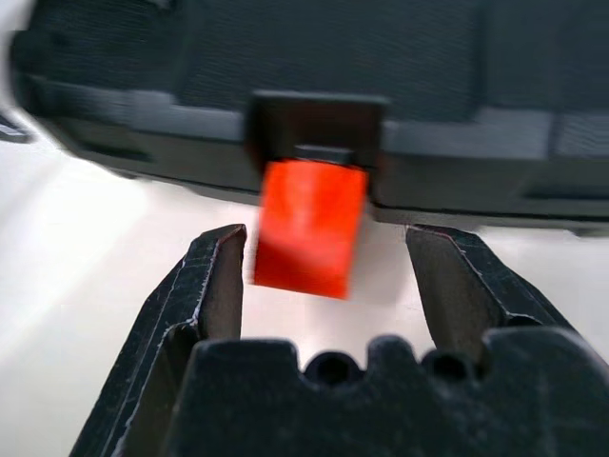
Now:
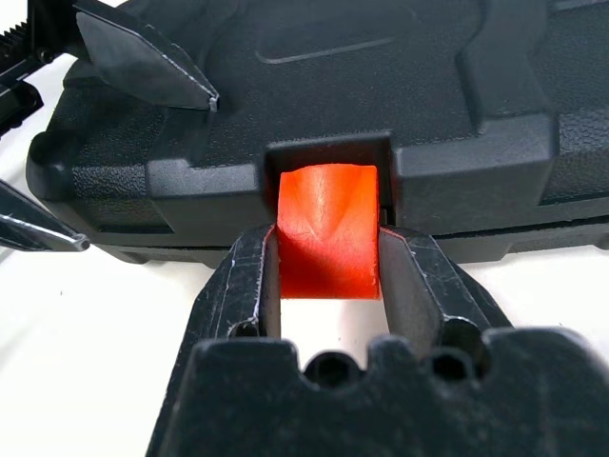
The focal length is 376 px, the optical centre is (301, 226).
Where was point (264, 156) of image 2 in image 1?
[250, 104]
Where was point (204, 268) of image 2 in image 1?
[187, 193]
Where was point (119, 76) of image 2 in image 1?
out of view
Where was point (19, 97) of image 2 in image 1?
out of view
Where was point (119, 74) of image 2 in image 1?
out of view
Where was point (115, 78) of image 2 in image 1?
out of view
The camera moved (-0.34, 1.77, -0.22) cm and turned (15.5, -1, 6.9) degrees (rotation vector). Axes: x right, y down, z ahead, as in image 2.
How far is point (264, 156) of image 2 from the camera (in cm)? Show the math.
In image 1: (250, 104)
Lens distortion: small
Without the rotation = (250, 104) rotated by (-15.5, 1, -6.9) degrees = (251, 216)
Parallax in y = 216 - 156 = 60 px
Pixels from centre = 216 - 226 = -10 px
Depth = (focal length · move down - pixels from centre · move ahead) / parallax = (376 · 1.77 - (-10) · (-0.22)) / 60 = (665.52 - 2.2) / 60 = 663.32 / 60 = 11.1 cm
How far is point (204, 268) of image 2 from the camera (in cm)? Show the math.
In image 1: (187, 193)
Lens distortion: small
Without the rotation = (187, 193) rotated by (-15.5, 1, -6.9) degrees = (195, 309)
Parallax in y = 309 - 268 = 41 px
Pixels from centre = 309 - 226 = 83 px
Depth = (focal length · move down - pixels from centre · move ahead) / parallax = (376 · 1.77 - 83 · (-0.22)) / 41 = (665.52 - (-18.26)) / 41 = 683.78 / 41 = 16.7 cm
